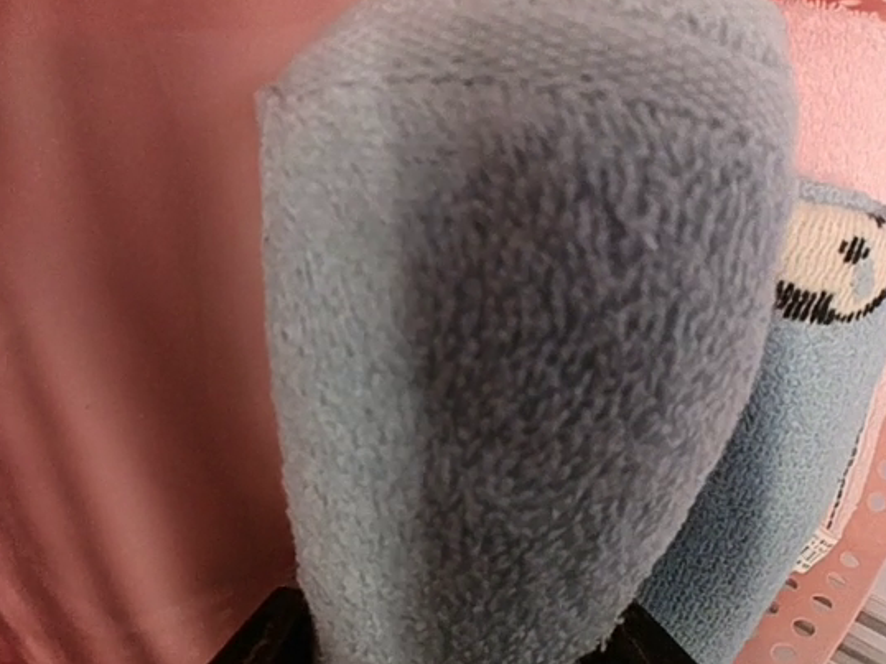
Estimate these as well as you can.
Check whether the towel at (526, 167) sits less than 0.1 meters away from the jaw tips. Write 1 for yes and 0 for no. 1
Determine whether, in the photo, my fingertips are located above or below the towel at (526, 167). below
